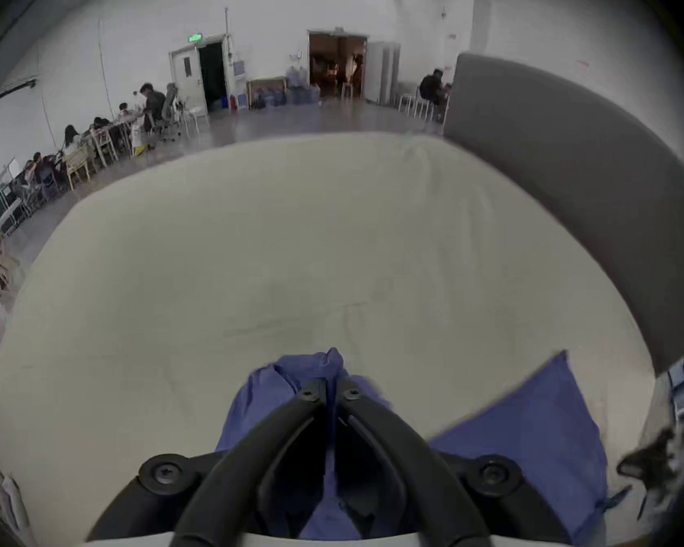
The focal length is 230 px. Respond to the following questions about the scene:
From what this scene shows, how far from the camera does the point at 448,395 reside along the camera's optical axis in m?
0.253

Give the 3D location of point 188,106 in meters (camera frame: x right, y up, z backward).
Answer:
(-3.864, 4.396, -4.056)

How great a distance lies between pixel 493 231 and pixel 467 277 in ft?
0.748

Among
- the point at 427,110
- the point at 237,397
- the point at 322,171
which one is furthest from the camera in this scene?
the point at 427,110

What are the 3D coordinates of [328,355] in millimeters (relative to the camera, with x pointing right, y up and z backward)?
(-17, -102, -276)

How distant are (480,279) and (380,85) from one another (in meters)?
6.407

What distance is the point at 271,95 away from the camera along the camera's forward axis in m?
4.305

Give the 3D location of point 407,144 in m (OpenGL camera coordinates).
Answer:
(0.312, 0.604, -0.956)

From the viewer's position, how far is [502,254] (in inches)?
17.97

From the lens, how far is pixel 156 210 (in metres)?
0.501

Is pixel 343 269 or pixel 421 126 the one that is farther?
pixel 421 126

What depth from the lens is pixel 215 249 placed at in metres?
0.402

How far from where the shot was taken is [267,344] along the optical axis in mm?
287

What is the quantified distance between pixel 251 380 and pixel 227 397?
0.038 m

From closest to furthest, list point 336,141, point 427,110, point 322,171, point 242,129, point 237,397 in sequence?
point 237,397 → point 322,171 → point 336,141 → point 242,129 → point 427,110

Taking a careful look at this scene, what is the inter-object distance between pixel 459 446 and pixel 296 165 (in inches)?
31.02

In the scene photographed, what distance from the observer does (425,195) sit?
597 mm

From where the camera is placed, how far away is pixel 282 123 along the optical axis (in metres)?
3.521

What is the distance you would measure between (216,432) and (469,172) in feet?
3.498

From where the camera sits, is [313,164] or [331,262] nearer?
[331,262]

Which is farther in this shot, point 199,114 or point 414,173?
point 199,114

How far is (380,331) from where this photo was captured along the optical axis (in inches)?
12.31

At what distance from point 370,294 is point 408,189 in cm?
39.6
